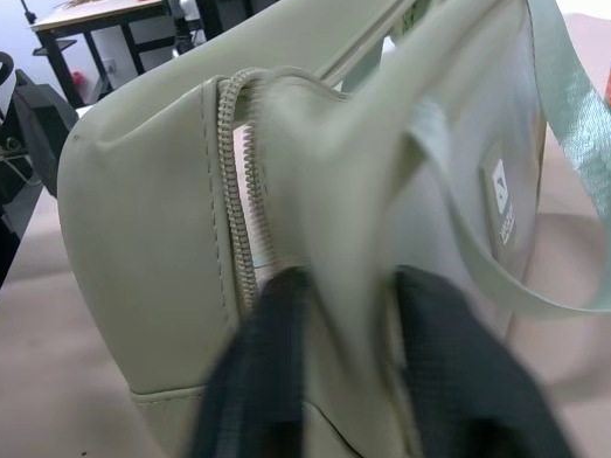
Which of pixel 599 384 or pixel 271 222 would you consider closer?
pixel 271 222

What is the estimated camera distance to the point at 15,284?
320 millimetres

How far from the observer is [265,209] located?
0.333 feet

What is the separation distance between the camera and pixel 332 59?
129 millimetres

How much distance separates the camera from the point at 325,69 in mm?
126

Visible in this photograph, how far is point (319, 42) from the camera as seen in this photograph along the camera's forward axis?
13.2cm

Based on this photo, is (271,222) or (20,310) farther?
(20,310)

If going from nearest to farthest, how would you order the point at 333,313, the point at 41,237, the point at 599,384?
1. the point at 333,313
2. the point at 599,384
3. the point at 41,237

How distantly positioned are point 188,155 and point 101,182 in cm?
2.1

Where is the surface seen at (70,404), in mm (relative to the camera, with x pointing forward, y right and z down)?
(221, -114, 85)

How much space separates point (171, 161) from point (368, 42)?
74 millimetres

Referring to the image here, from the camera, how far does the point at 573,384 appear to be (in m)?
0.19

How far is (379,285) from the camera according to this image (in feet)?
0.29

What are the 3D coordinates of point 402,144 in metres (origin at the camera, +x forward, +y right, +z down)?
(0.096, 0.020, -0.018)

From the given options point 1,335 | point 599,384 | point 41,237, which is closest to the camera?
point 599,384

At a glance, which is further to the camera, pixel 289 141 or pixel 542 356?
pixel 542 356

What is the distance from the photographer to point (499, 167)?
162mm

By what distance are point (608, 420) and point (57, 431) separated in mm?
232

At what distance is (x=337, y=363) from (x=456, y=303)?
3.2cm

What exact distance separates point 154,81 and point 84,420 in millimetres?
169

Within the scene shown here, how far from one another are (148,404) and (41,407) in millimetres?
136

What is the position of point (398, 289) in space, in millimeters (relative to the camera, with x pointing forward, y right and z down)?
(87, 18, 11)

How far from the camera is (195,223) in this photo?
10.3 centimetres
